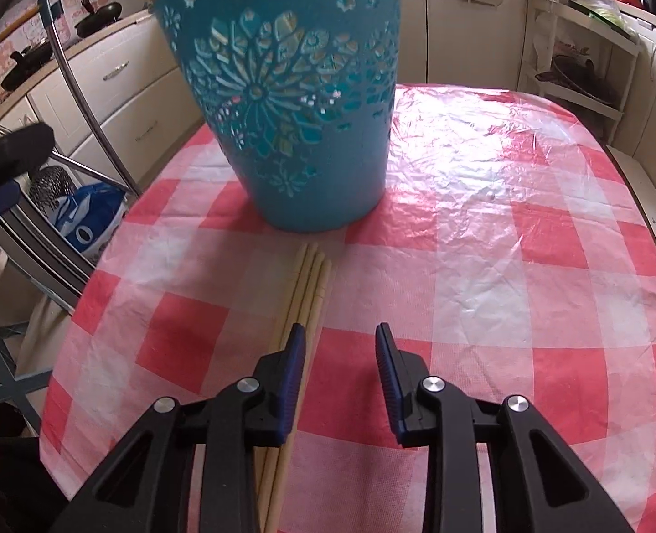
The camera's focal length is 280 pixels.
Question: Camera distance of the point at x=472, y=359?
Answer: about 4.8 in

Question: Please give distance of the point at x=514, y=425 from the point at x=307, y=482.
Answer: about 3.7 in

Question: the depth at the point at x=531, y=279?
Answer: about 5.4 in

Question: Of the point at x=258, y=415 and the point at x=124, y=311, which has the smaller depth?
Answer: the point at x=258, y=415

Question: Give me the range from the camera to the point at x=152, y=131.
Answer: about 38.5 in

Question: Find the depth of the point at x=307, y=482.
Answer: about 3.9 in

